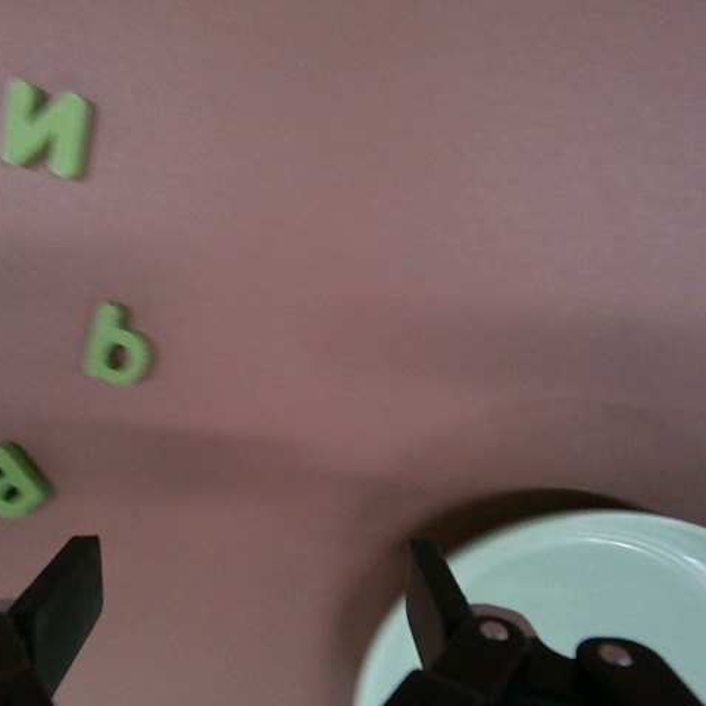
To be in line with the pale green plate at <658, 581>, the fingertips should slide 6.8 inches to the right.
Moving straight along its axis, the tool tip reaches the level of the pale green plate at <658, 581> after 3.2 inches.
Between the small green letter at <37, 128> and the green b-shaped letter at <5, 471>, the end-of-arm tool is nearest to the green b-shaped letter.
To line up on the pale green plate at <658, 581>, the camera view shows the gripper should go down.
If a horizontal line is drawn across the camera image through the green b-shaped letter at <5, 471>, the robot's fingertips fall below it.
